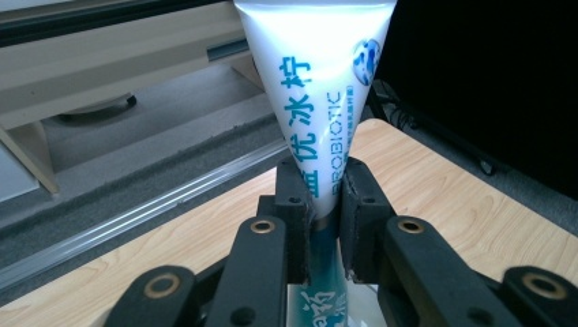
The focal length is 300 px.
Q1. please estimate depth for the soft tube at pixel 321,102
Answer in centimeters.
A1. 7.7cm

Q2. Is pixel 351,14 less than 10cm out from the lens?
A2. yes

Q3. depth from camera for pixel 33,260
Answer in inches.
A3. 40.9in

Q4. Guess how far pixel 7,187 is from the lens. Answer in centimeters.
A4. 113.9cm

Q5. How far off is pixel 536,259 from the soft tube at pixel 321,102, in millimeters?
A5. 429mm

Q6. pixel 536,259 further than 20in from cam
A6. no

